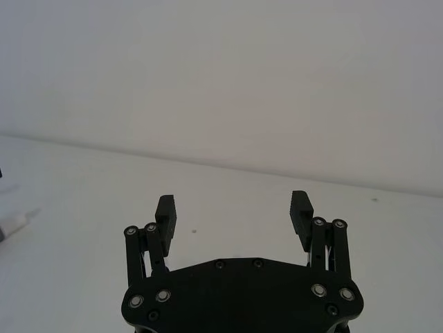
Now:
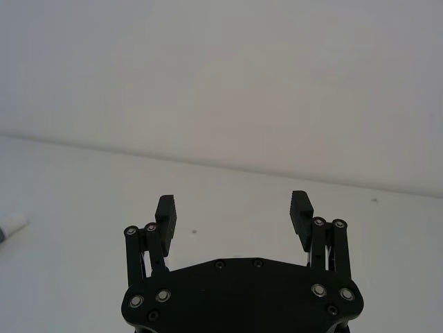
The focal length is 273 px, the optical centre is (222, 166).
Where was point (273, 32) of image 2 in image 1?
[272, 31]
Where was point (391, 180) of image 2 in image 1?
[391, 179]
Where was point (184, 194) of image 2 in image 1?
[184, 193]
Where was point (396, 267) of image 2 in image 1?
[396, 267]
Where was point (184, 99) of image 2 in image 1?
[184, 98]
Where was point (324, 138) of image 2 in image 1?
[325, 137]
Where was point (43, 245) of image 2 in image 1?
[43, 245]
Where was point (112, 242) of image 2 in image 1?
[112, 241]
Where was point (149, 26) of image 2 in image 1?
[148, 25]
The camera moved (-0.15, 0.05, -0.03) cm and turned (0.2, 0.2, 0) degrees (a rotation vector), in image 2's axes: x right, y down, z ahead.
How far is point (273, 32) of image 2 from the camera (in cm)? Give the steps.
Same point in image 1: (272, 31)
Lens distortion: small
Without the rotation = (272, 31) rotated by (-0.2, -0.2, 0) degrees = (271, 32)
Shift in x = 271 - 273 = -2 px, too small to triangulate
Estimated depth ≈ 38.0 cm
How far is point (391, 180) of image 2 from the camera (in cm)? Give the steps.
Same point in image 1: (391, 179)
Lens distortion: small
Without the rotation = (391, 179) rotated by (-0.2, -0.2, 0) degrees = (390, 180)
Shift in x = 390 - 391 = -1 px, too small to triangulate
Estimated depth ≈ 46.4 cm
